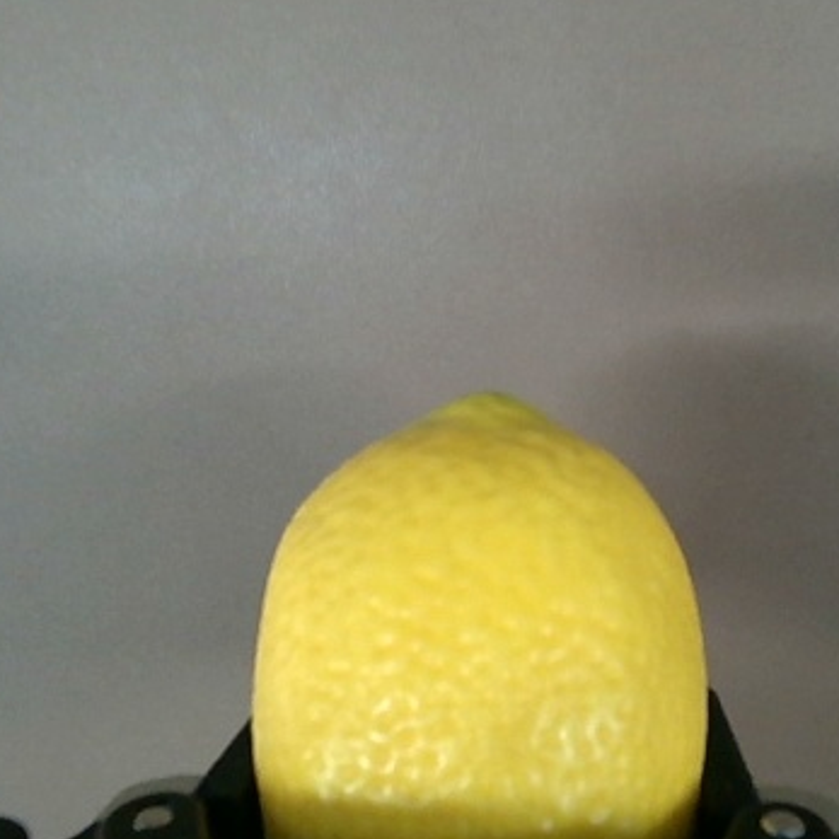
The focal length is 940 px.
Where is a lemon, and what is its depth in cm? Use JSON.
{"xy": [479, 704], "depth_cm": 10.3}
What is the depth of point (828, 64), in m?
0.239
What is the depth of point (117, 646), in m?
0.288
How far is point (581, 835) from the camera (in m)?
0.104
